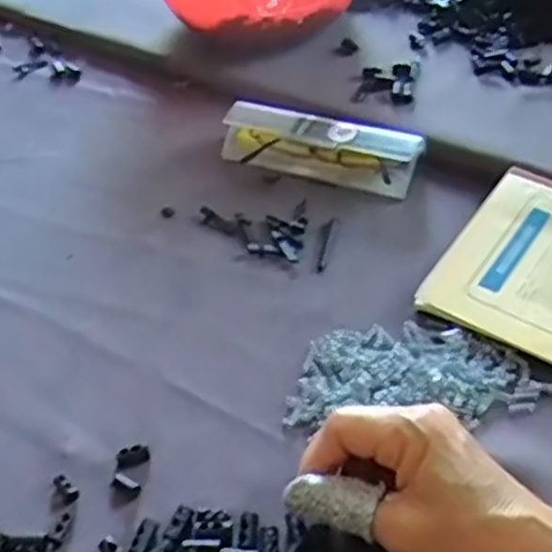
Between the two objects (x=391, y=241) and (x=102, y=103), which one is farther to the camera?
(x=102, y=103)

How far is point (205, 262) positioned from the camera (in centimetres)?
51.3

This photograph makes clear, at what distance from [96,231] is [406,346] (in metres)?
0.25

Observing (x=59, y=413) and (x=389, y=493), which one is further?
(x=59, y=413)

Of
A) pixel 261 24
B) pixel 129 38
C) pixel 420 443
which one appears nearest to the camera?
pixel 420 443

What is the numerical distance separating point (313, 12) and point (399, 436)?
44.0 cm

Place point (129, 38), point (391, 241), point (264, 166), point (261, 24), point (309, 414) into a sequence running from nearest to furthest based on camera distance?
point (309, 414), point (391, 241), point (264, 166), point (261, 24), point (129, 38)

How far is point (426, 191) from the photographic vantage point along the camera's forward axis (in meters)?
0.56

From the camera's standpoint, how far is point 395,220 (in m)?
0.54

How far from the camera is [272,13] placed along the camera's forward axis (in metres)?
0.64

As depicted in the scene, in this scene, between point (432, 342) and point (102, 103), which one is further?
point (102, 103)

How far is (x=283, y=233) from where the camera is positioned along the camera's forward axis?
52.5 centimetres

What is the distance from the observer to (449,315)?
448 mm

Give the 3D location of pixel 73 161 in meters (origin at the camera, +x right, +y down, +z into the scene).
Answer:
(-0.170, -0.096, 0.621)

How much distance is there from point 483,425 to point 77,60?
546 mm

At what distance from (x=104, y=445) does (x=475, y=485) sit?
0.672 ft

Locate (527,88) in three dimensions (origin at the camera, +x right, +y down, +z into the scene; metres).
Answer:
(0.209, -0.156, 0.606)

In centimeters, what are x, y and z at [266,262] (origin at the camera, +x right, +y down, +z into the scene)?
(-0.6, -0.9, 50.6)

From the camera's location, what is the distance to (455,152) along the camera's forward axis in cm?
56.2

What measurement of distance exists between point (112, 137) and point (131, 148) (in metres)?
0.03

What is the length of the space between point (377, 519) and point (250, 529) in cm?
7.3

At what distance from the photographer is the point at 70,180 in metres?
0.60

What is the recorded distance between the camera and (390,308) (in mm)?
473
